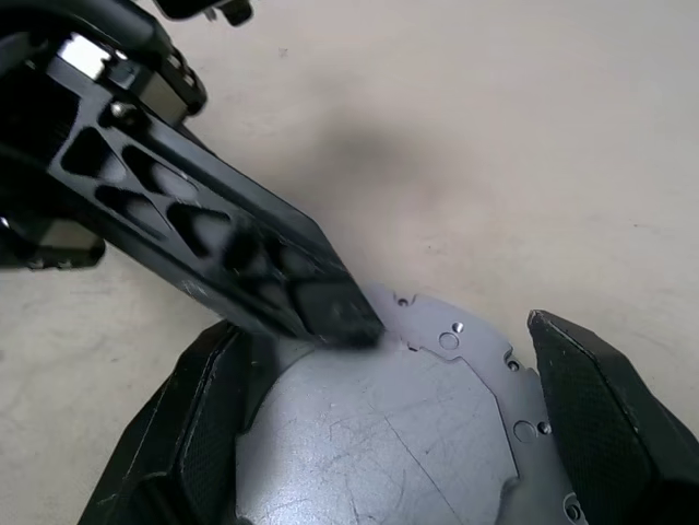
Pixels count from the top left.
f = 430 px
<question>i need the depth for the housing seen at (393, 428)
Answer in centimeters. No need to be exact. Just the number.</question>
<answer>9</answer>
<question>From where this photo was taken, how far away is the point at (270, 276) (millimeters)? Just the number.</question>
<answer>97</answer>
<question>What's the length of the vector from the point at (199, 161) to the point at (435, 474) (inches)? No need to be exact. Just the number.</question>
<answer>3</answer>
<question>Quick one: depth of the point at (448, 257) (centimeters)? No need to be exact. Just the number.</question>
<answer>15</answer>
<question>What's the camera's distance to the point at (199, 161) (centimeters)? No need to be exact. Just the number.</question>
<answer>9</answer>
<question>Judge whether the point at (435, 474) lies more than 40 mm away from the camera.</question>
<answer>yes</answer>
